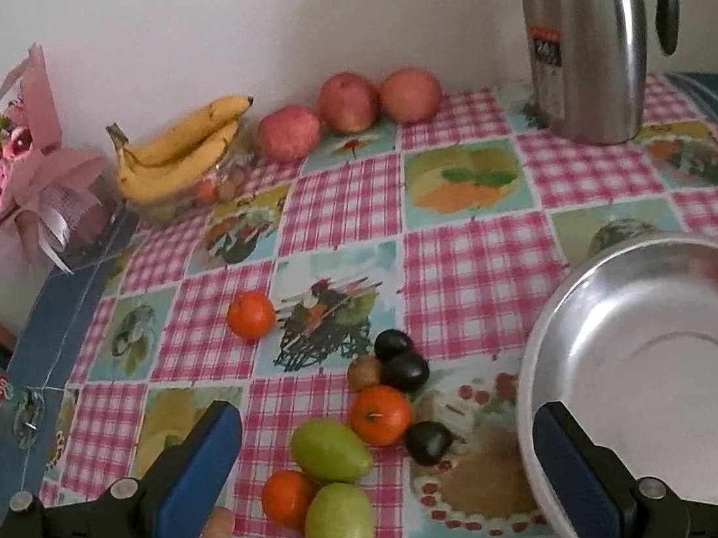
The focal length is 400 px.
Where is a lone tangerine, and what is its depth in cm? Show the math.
Position in the image: (251, 314)
Edge pixels: (238, 337), (265, 294)
Apparent size = sqrt((265 - 238)**2 + (337 - 294)**2) = 51 px
Actual size ~ 4.1 cm
Distance = focal length * actual size / apparent size = 400 * 4.1 / 51 = 32.2 cm
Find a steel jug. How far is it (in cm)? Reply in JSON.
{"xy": [582, 32], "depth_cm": 26.0}
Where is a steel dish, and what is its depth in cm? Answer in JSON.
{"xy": [713, 266], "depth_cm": 20.9}
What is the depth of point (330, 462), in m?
0.209
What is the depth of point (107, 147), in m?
0.508
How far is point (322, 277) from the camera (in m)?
0.336
